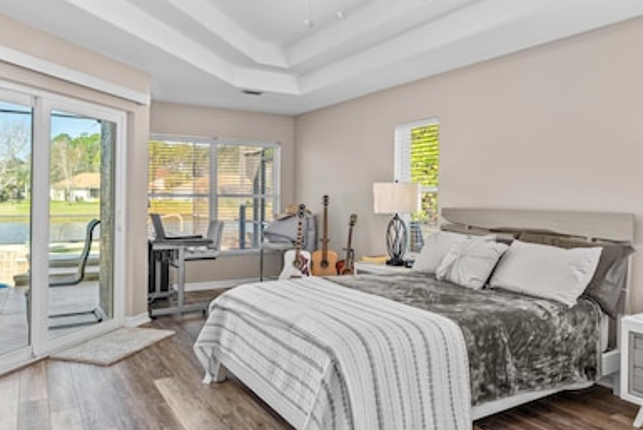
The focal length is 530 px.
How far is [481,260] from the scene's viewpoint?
362cm

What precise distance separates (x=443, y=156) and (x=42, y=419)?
12.0 feet

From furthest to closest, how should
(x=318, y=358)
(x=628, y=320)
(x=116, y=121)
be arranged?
(x=116, y=121), (x=628, y=320), (x=318, y=358)

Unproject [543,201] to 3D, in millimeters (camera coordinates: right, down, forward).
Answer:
(1682, -106, 3941)

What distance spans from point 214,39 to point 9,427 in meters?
3.19

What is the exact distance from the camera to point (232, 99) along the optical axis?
20.3 ft

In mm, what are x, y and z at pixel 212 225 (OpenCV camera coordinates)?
(-1218, 103, 5957)

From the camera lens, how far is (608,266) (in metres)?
3.38

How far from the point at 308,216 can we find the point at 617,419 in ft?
14.0

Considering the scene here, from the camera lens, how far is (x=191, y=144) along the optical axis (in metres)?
6.65

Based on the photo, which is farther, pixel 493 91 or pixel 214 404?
pixel 493 91

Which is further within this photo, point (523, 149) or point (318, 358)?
point (523, 149)

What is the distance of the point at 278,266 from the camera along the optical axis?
734 centimetres

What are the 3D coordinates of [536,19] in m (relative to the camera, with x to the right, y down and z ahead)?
(1.41, -1.28, 3.35)

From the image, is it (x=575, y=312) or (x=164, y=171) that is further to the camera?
(x=164, y=171)

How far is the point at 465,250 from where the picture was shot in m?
3.80

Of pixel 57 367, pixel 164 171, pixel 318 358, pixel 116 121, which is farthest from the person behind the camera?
pixel 164 171

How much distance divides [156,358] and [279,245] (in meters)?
2.86

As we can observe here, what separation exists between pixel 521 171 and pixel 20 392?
383 cm

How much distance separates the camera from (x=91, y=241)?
4532mm

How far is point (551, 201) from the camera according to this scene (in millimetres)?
3882

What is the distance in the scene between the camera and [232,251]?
22.7 feet

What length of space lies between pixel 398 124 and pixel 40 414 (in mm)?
3928
